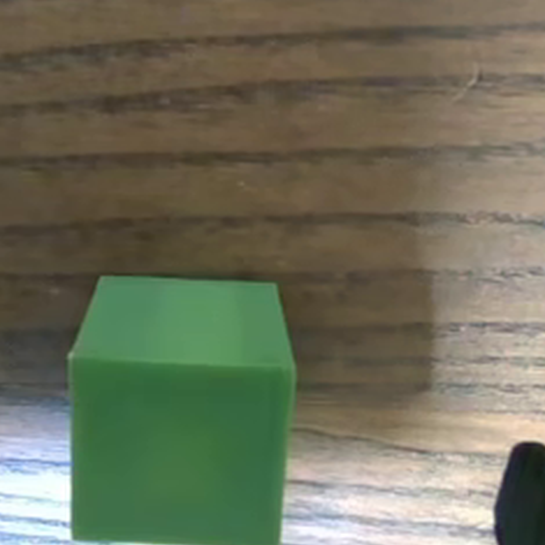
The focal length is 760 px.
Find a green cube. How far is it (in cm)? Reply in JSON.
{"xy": [179, 358], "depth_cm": 8.8}
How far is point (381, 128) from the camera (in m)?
0.104
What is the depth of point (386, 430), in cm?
11.8
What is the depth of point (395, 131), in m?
0.104
